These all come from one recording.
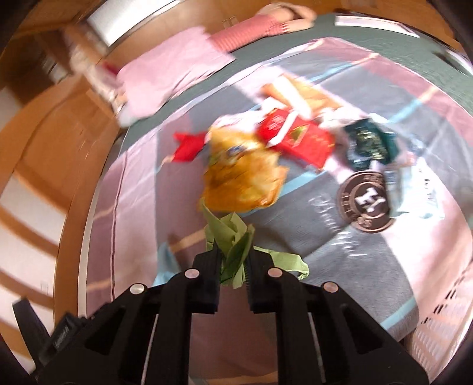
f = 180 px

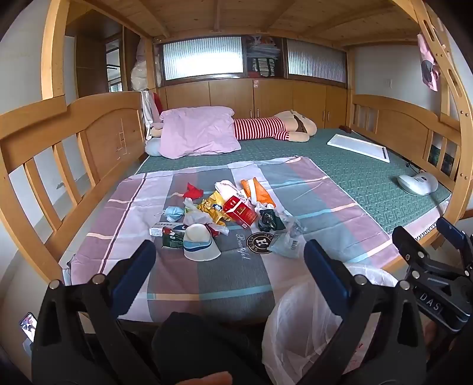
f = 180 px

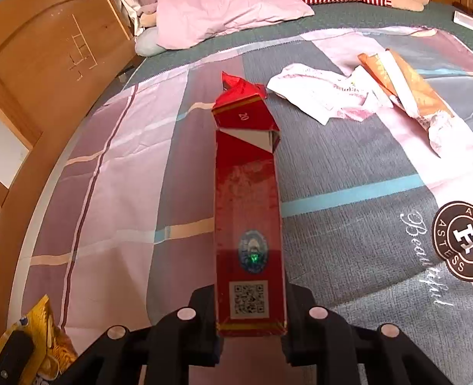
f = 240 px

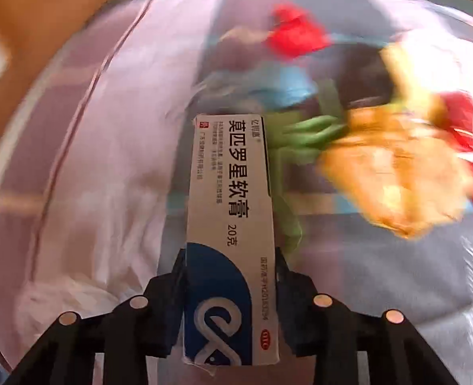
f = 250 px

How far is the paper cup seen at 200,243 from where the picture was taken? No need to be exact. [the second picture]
Close to 392mm.

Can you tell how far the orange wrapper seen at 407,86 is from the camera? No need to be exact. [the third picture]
About 218mm from the camera.

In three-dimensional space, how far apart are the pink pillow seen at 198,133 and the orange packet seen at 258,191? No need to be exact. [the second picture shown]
Approximately 648mm.

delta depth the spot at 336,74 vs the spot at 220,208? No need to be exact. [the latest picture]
The spot at 336,74 is farther by 92mm.

